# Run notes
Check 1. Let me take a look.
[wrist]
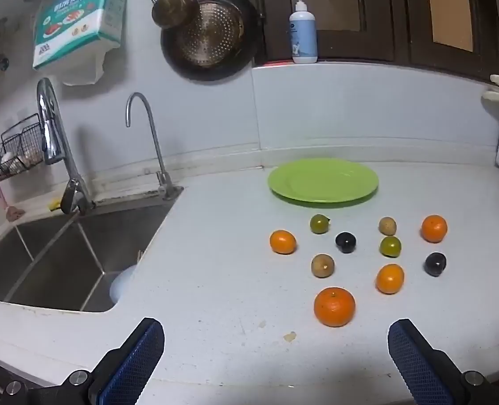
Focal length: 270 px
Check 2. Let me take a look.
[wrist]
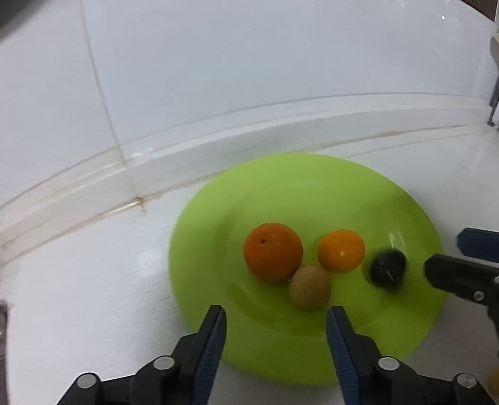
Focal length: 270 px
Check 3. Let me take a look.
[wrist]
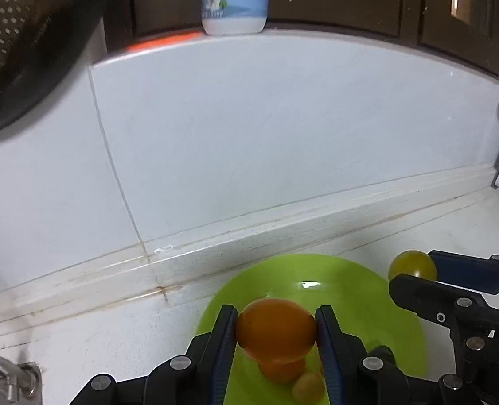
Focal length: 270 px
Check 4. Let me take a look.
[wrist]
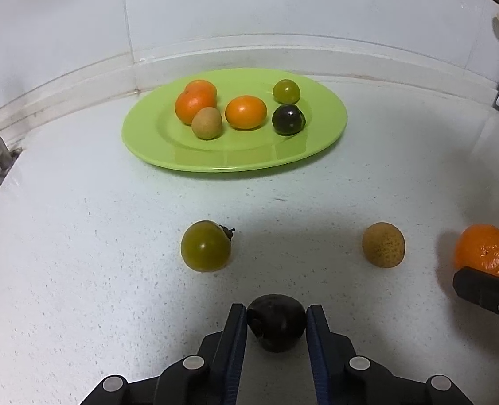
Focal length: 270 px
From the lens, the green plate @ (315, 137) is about 21.8 cm away.
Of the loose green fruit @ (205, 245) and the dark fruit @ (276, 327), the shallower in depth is the dark fruit.
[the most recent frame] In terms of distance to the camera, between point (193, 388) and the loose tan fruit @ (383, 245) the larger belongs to the loose tan fruit @ (383, 245).
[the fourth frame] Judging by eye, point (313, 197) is 19.2 cm from the camera.
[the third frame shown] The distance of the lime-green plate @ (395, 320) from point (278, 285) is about 13.1 cm.
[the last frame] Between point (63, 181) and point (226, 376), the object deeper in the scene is point (63, 181).
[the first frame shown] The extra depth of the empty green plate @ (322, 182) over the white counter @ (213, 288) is 22.5 cm.
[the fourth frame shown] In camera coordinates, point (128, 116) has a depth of 25.6 cm.
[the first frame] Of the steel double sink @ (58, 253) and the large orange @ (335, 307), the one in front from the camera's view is the large orange.
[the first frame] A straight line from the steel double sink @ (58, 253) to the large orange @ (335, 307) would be 66.4 cm long.
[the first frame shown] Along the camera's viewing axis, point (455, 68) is 54.8 cm out.
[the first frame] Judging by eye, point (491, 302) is 21.2 cm from the camera.
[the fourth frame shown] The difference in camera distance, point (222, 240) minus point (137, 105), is -12.8 cm.
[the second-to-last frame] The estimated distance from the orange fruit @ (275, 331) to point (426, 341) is 23.0 cm.
